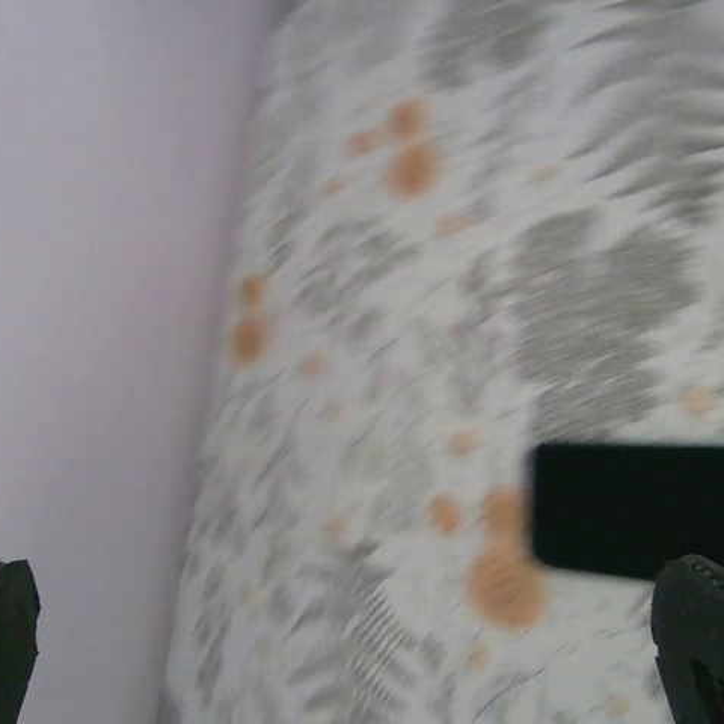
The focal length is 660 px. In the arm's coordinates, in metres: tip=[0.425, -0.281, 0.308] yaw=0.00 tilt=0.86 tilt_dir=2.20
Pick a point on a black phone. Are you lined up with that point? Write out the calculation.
Black phone: at (635, 504)
Going straight down, the gripper lands at: (669, 530)
Offset right in the image ≈ -0.014 m
Offset up in the image ≈ 0.013 m
Image right, in the arm's axes = (cos(yaw), sin(yaw)) = (cos(0.00), sin(0.00)) = (1.000, 0.000)
Image up, in the arm's axes = (-sin(yaw), cos(yaw)) = (0.000, 1.000)
Move = offset right · image right + offset up · image up = -0.014 · (1.000, 0.000) + 0.013 · (0.000, 1.000) = (-0.014, 0.013) m
New position = tip + move = (0.425, -0.281) + (-0.014, 0.013) = (0.411, -0.268) m
Distance to move = √((-0.014)² + 0.013²) = 0.019 m
Lined up (within 0.02 m)? 0.019 < 0.02, so yes
